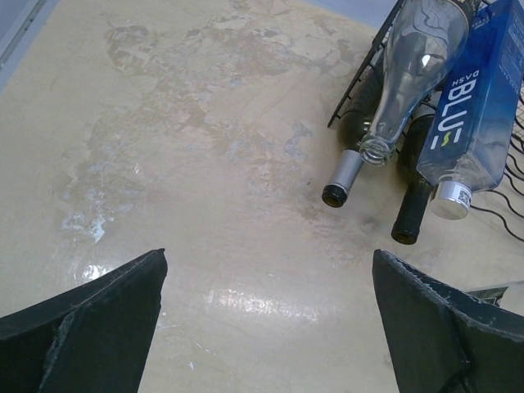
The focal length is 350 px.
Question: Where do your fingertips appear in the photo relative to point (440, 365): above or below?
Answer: Above.

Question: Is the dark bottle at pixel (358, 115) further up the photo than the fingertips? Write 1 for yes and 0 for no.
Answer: 1.

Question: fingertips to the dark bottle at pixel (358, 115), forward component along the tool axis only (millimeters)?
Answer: 290mm.

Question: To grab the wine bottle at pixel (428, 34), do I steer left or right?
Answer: Right.

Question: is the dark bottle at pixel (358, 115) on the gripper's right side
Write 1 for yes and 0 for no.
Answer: 1

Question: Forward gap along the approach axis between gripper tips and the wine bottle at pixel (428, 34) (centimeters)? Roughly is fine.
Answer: 29cm.

